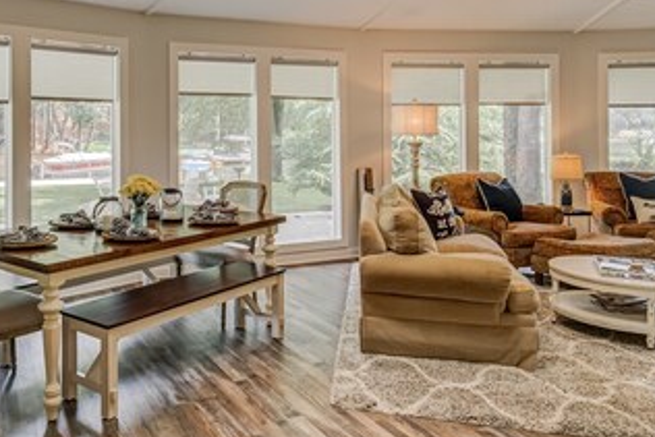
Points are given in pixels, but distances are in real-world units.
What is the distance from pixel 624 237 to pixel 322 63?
3363mm

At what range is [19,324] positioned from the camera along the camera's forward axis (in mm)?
2700

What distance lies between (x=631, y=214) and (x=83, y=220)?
5554 mm

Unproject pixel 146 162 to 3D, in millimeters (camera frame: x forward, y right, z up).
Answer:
(5129, -1698, 522)

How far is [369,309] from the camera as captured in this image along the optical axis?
3758 millimetres

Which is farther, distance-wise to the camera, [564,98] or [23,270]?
[564,98]

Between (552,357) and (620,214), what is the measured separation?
312cm

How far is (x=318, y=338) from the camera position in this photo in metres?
4.07

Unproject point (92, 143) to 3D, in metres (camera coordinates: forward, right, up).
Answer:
(4.81, -2.10, 0.66)

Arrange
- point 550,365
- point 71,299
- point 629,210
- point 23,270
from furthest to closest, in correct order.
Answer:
1. point 629,210
2. point 71,299
3. point 550,365
4. point 23,270

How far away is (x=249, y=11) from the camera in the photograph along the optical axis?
18.0ft

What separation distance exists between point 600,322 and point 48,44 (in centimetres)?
456

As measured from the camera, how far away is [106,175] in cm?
493

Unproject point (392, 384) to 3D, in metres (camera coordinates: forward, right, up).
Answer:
(3.39, 0.32, -0.90)

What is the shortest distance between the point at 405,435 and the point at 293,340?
1.28 meters

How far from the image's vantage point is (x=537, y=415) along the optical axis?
318 centimetres

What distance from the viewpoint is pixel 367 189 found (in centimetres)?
648

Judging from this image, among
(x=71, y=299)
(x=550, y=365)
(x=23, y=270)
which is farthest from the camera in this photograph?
(x=71, y=299)

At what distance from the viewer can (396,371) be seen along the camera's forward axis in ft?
11.7

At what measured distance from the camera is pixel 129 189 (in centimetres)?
323

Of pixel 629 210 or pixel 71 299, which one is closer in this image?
pixel 71 299

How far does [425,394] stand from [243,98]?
3627mm

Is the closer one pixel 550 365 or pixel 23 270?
pixel 23 270
